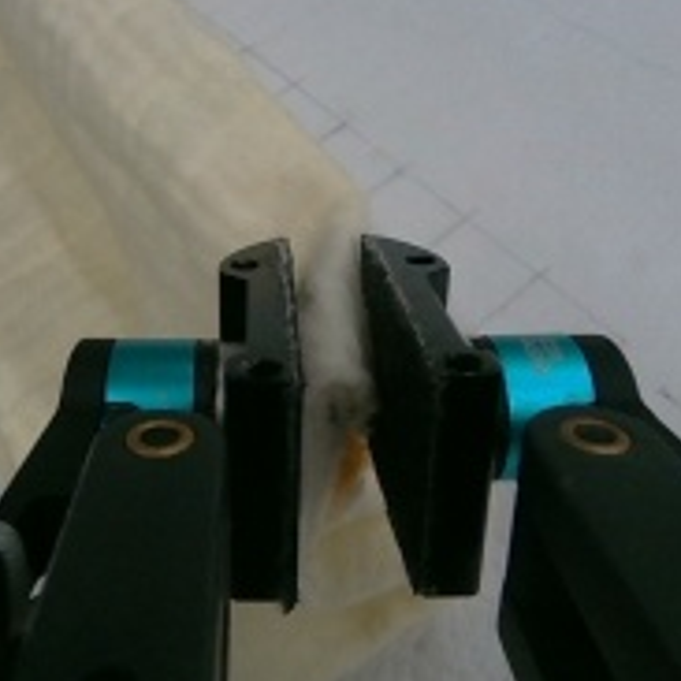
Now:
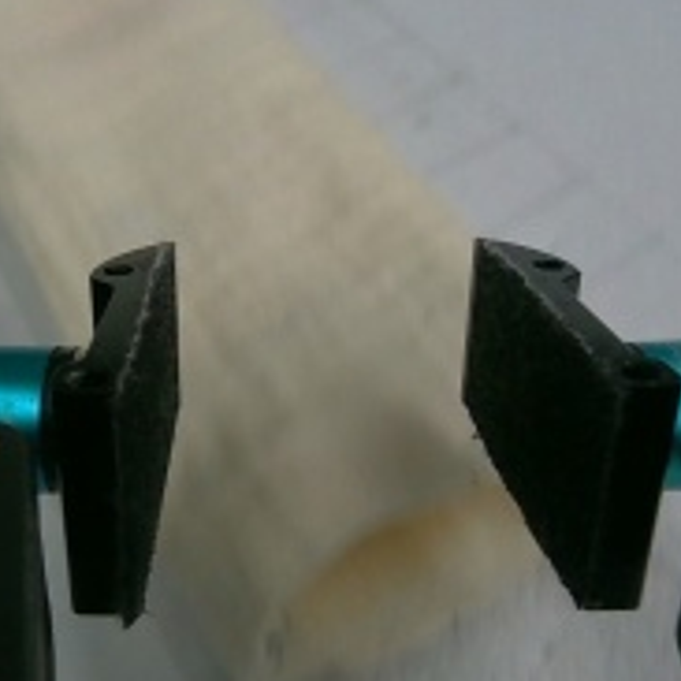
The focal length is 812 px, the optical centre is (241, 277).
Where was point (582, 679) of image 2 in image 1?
out of view
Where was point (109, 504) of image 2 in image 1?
on the gripper
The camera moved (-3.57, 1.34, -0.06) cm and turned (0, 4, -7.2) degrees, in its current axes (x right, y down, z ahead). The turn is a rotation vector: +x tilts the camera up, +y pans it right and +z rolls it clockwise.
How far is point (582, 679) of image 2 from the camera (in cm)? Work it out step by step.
Same point in image 1: out of view, so can't triangulate
Estimated depth ~ 11.6 cm
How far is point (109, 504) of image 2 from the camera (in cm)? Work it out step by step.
Same point in image 1: it moves with the camera, so can't triangulate
Estimated depth ~ 7.1 cm
